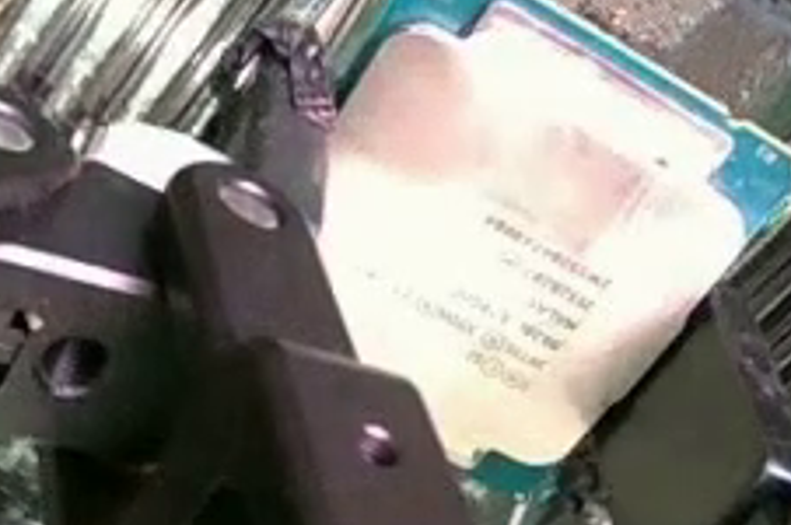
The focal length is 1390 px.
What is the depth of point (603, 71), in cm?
14.1
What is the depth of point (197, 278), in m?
0.103
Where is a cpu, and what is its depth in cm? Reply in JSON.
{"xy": [551, 264], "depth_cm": 14.6}
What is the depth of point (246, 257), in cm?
10.8
